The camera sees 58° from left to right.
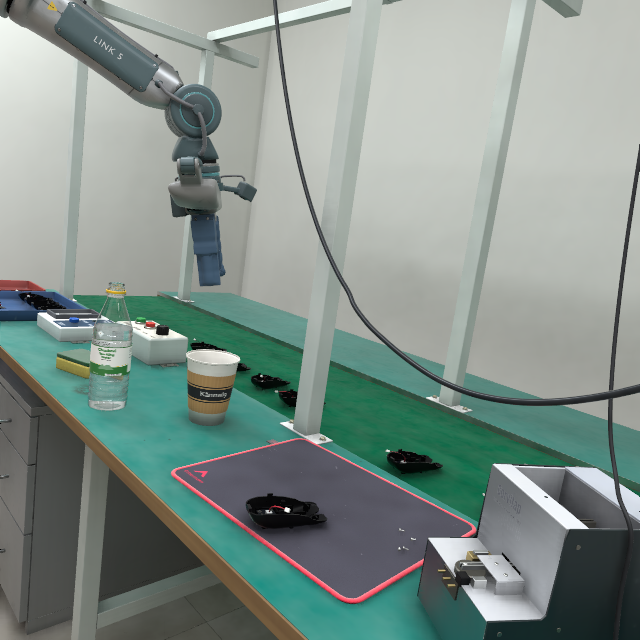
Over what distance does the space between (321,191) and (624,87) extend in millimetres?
1330

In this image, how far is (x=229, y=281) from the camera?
3.107m

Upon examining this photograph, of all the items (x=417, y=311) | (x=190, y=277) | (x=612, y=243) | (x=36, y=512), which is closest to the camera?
(x=36, y=512)

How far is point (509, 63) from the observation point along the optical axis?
3.729 ft

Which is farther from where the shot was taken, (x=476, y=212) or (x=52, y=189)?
(x=52, y=189)

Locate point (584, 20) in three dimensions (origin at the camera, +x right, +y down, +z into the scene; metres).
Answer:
(0.823, -0.931, 1.789)

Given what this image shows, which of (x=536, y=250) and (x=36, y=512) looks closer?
(x=36, y=512)

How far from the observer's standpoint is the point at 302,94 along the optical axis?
109.20 inches

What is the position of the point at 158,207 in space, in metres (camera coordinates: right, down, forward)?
(-0.771, -0.537, 2.746)

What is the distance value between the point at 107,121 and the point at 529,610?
8.382 feet

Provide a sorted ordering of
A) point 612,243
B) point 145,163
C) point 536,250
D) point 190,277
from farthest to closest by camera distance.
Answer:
point 145,163, point 190,277, point 536,250, point 612,243

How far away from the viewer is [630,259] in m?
1.701

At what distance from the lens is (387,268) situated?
2.395m

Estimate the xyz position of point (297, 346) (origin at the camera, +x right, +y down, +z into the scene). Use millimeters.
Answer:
(-64, 75, 1633)

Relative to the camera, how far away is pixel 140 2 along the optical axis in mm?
2485

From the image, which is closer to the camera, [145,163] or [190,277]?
[190,277]

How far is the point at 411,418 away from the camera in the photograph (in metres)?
1.183

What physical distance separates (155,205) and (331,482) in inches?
87.46

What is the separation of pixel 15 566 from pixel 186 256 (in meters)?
1.098

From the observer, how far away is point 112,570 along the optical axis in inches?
61.18

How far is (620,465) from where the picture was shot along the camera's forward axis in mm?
1048

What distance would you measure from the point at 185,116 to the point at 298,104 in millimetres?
2125

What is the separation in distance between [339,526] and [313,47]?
2533mm
